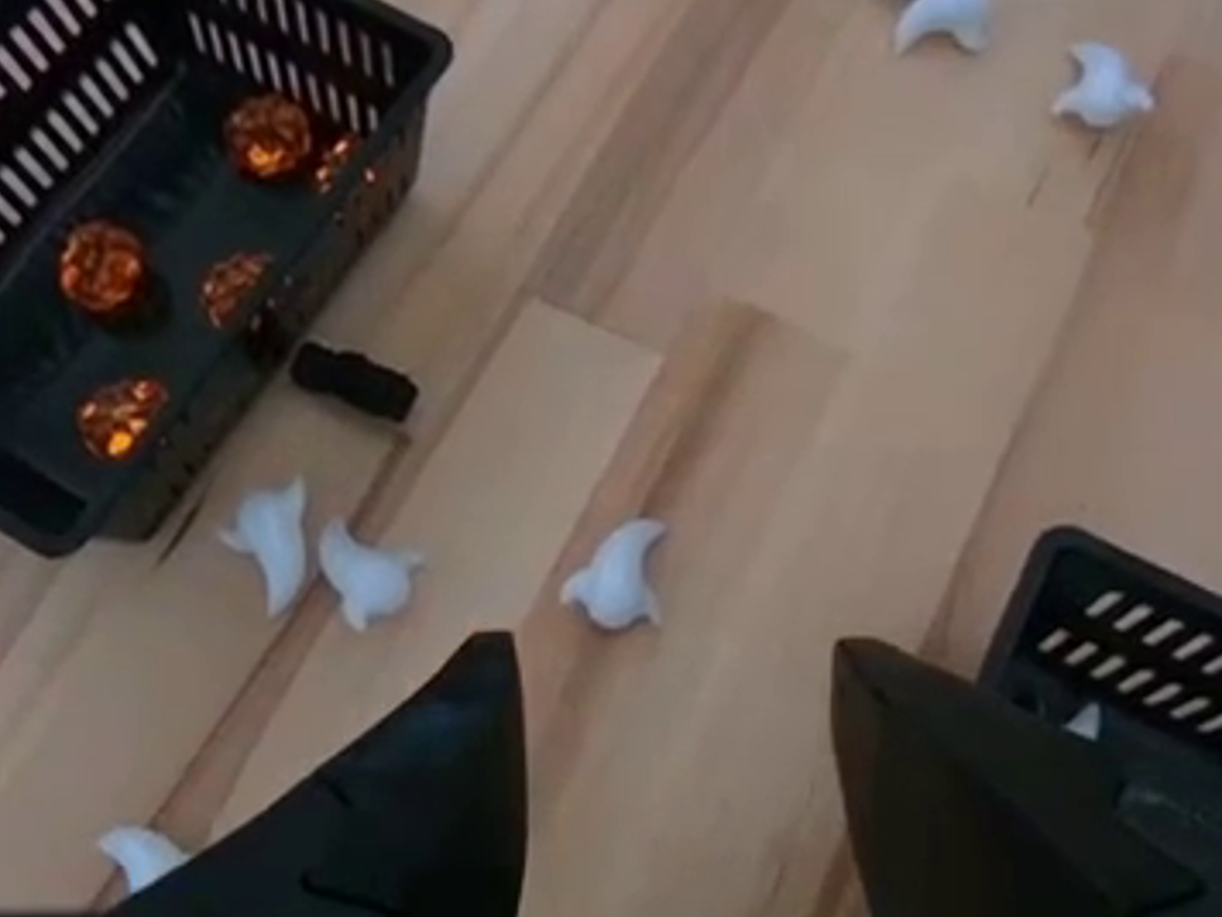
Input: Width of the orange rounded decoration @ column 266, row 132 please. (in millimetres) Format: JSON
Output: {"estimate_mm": 25}
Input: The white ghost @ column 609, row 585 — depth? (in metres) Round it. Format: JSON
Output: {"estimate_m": 0.28}
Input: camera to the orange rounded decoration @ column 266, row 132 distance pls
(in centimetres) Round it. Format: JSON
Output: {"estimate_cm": 31}
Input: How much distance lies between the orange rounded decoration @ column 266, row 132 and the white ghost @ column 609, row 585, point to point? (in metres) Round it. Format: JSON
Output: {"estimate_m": 0.16}
